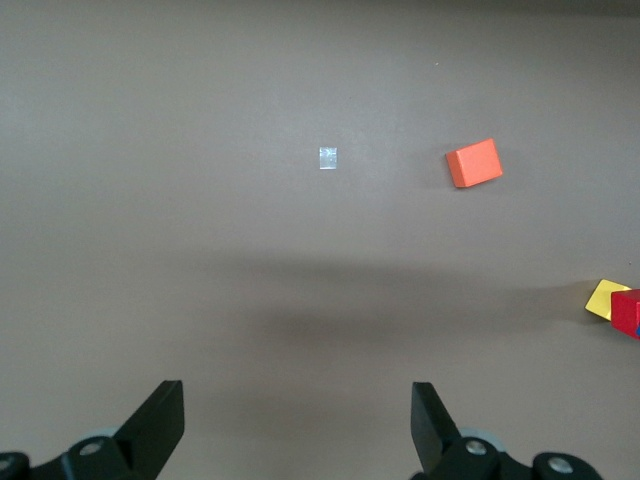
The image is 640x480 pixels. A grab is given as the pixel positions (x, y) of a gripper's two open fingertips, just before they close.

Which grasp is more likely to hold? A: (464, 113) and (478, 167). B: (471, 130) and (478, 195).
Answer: B

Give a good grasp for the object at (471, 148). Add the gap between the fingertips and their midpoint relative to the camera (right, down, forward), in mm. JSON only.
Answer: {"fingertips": [[442, 151], [498, 181]], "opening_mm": 86, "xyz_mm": [198, -105, 519]}

